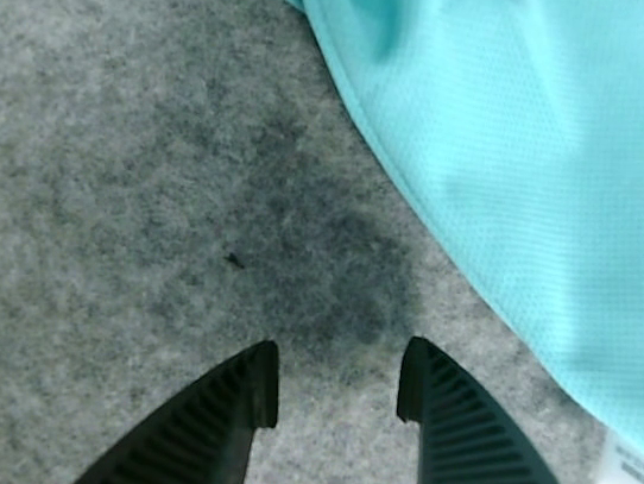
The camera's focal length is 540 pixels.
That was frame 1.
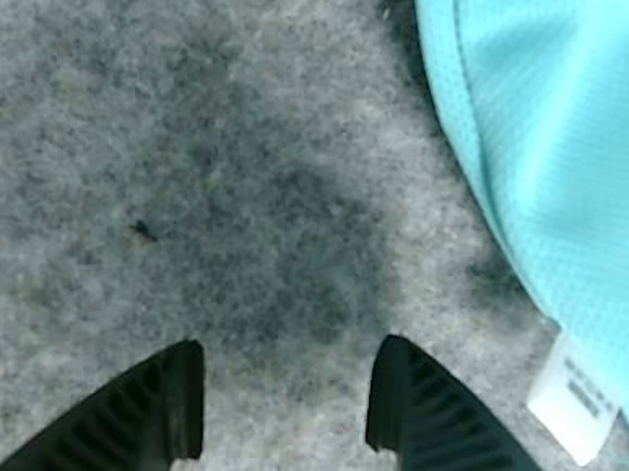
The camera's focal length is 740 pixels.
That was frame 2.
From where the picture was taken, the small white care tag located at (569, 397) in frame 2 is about 5.6 inches away.
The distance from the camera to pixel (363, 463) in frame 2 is 5.4 inches.
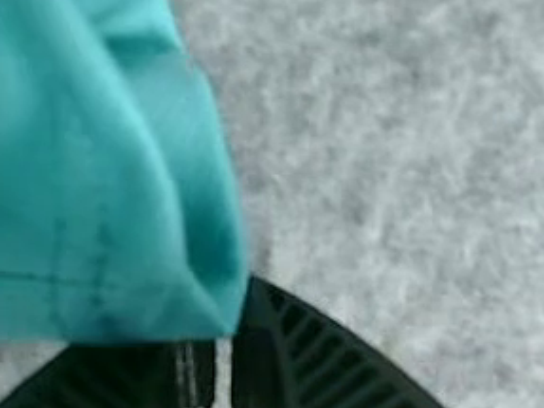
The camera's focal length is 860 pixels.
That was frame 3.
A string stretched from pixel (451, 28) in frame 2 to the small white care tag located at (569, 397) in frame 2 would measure 2.8 inches.
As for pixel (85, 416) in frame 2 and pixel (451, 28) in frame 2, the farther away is pixel (451, 28) in frame 2.
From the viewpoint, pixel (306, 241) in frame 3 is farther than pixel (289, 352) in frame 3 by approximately 0.9 inches.
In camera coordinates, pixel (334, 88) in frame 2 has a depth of 5.4 inches.
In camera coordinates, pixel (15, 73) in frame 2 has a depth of 5.1 inches.
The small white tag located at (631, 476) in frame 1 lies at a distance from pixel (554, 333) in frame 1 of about 1.7 inches.
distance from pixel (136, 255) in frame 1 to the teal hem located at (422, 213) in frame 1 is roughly 2.8 inches
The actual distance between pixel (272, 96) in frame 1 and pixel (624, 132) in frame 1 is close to 3.6 inches.
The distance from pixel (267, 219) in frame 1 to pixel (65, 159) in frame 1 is 2.0 inches.
